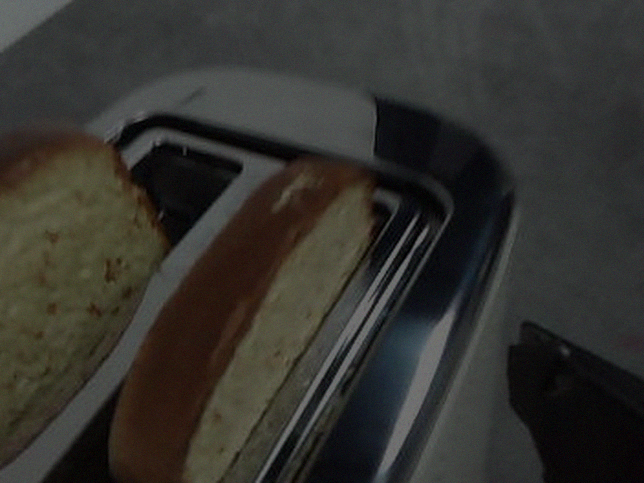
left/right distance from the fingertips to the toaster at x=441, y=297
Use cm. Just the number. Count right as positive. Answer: 5.6
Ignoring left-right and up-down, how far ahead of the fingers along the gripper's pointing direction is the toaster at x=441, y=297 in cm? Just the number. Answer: 8.4
